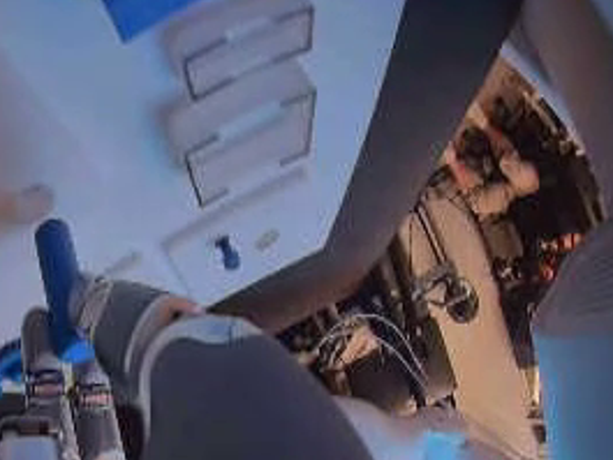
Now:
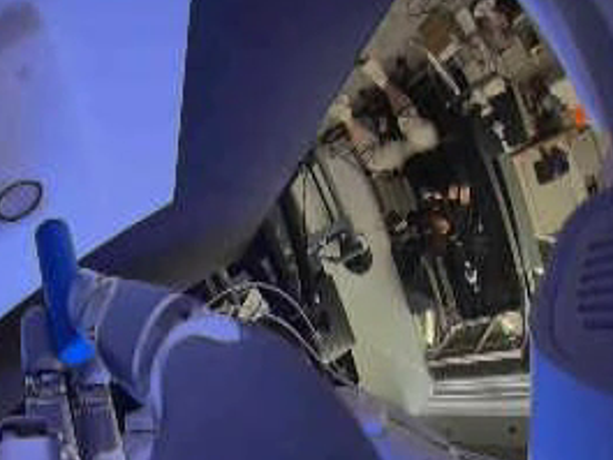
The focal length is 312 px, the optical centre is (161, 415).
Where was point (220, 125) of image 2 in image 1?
[358, 205]
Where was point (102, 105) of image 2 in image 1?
[311, 199]
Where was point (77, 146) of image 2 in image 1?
[295, 216]
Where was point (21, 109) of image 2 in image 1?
[285, 199]
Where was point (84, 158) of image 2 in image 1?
[295, 221]
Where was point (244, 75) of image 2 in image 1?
[373, 181]
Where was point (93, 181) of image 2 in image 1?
[293, 232]
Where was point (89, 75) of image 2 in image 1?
[311, 187]
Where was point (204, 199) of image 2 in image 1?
[341, 246]
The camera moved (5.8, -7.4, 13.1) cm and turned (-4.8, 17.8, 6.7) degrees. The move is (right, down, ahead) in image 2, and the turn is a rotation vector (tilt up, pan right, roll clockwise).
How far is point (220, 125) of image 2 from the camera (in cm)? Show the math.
Same point in image 1: (358, 205)
Lens distortion: too large to triangulate
Depth by eye ≈ 15.1 cm
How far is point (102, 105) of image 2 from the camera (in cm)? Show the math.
Same point in image 1: (311, 199)
Lens distortion: too large to triangulate
Depth by eye ≈ 9.9 cm
